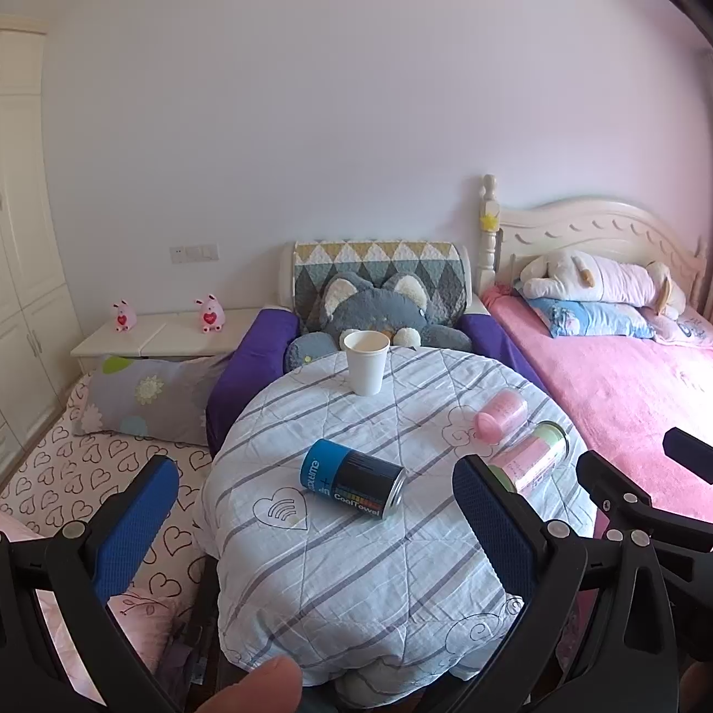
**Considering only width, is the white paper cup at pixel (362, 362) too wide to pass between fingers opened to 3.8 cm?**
Yes

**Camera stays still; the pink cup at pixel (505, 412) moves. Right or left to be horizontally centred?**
Left

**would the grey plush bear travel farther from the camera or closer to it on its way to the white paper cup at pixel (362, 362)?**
Closer

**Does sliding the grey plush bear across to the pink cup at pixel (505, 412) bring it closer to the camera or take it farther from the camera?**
Closer

